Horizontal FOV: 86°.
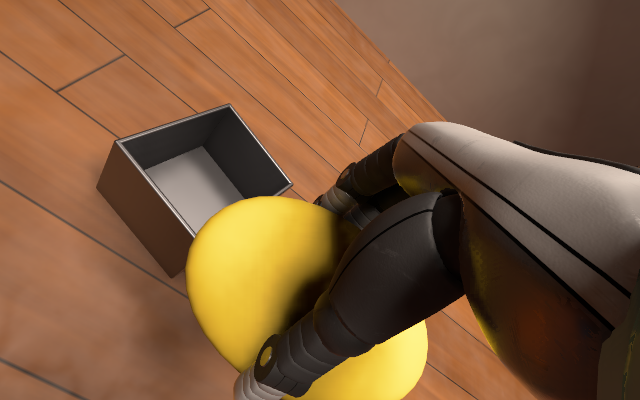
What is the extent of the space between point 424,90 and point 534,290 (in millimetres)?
2811

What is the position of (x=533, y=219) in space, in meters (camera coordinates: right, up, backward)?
(0.039, -0.004, -0.062)

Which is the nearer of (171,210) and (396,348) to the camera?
(396,348)

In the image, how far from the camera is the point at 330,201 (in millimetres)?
176

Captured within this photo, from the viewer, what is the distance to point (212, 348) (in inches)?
12.49

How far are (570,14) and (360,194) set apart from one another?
2.665 meters

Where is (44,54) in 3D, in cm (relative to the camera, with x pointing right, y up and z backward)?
(-27.5, 14.5, -34.1)

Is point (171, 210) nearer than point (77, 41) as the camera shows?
Yes

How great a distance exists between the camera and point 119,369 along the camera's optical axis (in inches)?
10.53

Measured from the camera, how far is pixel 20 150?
0.956 ft

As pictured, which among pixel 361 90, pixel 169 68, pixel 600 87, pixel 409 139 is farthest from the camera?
pixel 600 87

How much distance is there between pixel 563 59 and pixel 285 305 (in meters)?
2.810

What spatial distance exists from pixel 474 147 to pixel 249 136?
11.75 inches

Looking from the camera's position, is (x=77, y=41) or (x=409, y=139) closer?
(x=409, y=139)

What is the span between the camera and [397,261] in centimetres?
8.5

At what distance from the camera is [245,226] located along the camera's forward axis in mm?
142

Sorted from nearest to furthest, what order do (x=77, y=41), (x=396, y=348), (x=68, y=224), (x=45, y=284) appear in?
(x=396, y=348) < (x=45, y=284) < (x=68, y=224) < (x=77, y=41)

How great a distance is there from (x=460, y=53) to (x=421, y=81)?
12.53 inches

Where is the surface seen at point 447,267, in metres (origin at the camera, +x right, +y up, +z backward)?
(0.031, -0.016, -0.082)

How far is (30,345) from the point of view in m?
0.242

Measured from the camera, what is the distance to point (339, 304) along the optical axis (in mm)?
98

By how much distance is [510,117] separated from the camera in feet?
8.455

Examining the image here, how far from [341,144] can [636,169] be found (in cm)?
54.6
